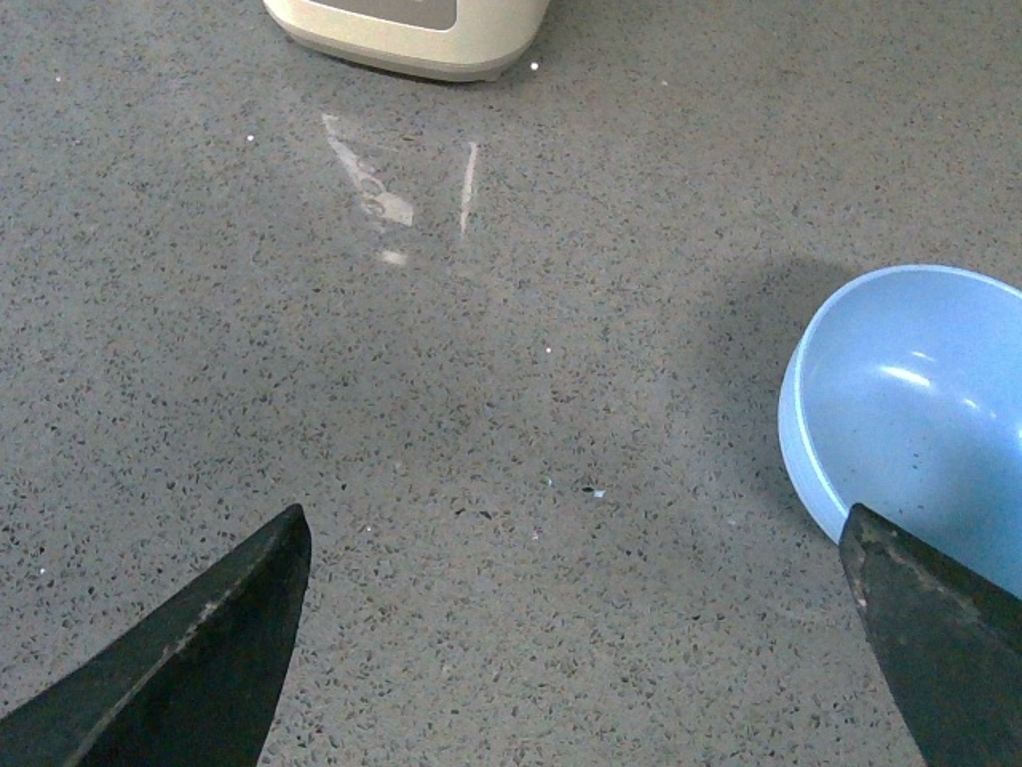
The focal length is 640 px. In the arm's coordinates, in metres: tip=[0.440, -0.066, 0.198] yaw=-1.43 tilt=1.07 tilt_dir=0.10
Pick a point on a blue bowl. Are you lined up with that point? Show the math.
Blue bowl: at (899, 414)
Going straight down, the gripper lands at: (490, 669)
Offset right in the image: about 0.179 m
Offset up in the image: about 0.106 m
Image right, in the arm's axes = (cos(yaw), sin(yaw)) = (cos(-1.43), sin(-1.43)) = (0.140, -0.990)
Image up, in the arm's axes = (-sin(yaw), cos(yaw)) = (0.990, 0.140)
Move = offset right * image right + offset up * image up = 0.179 * (0.140, -0.990) + 0.106 * (0.990, 0.140) = (0.130, -0.162) m
New position = tip + move = (0.440, -0.066) + (0.130, -0.162) = (0.570, -0.228) m
Distance to move = sqrt(0.130^2 + (-0.162)^2) = 0.208 m
Lined up (within 0.02 m)? 0.208 >= 0.02, so no
